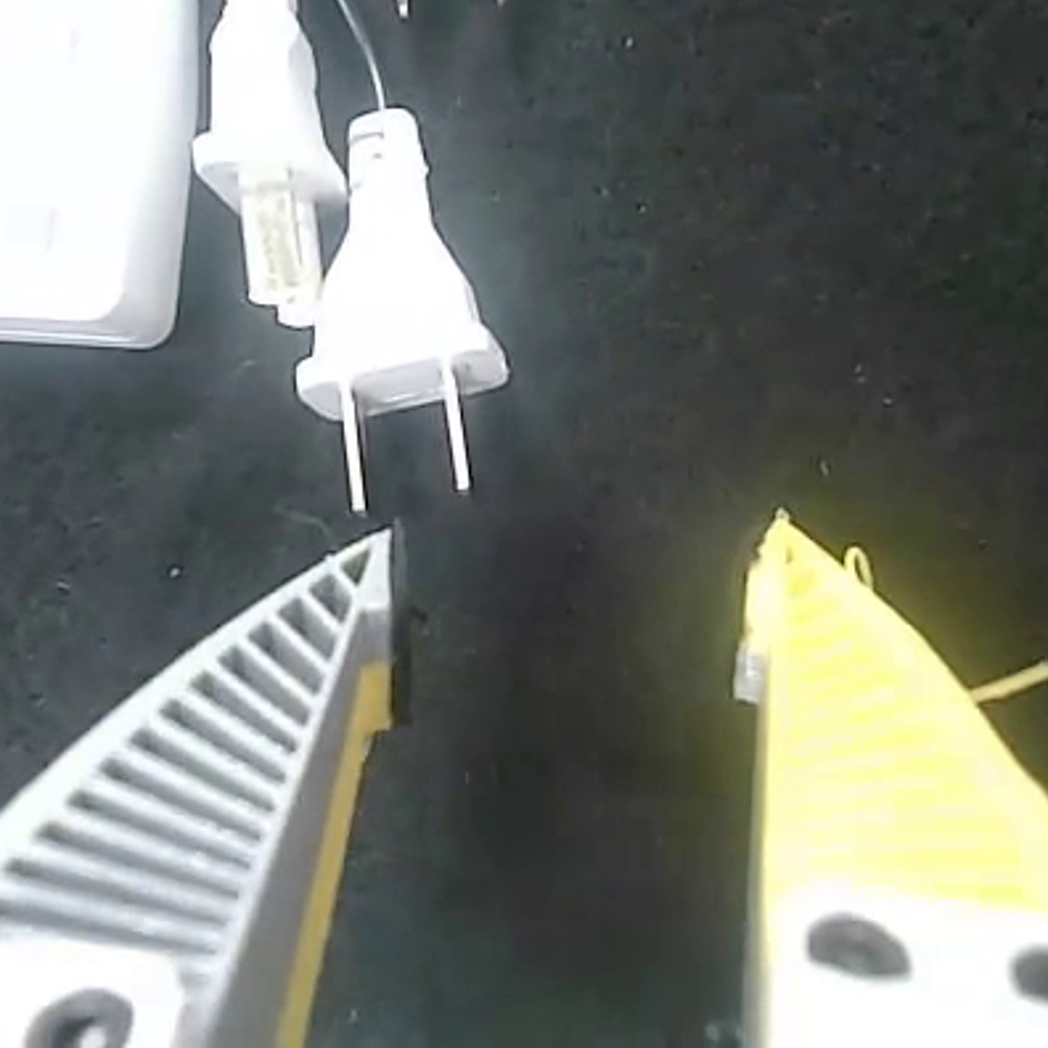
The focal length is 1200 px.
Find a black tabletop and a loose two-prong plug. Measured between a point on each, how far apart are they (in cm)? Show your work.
Black tabletop: at (980, 175), depth ≈ 15.6 cm
Loose two-prong plug: at (393, 295), depth ≈ 14.2 cm
Offset in the image plane ≈ 7.6 cm
Depth offset = 15.6 - 14.2 = 1.4 cm
Straight-line distance = sqrt(offset in the image plane^2 + depth offset^2) = sqrt(7.6^2 + 1.4^2) = 7.7 cm
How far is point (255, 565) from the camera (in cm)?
14.6
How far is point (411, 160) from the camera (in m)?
0.152
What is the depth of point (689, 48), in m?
0.162
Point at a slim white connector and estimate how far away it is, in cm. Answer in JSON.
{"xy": [260, 107], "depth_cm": 13.8}
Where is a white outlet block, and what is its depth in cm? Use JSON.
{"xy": [30, 96], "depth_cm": 14.0}
